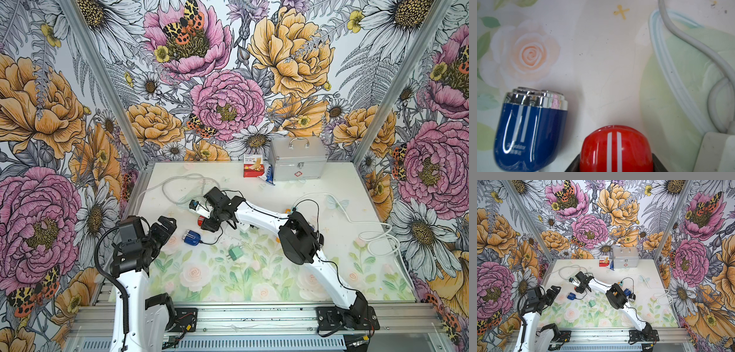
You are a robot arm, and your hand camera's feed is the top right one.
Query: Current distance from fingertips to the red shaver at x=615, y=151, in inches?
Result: 1.2
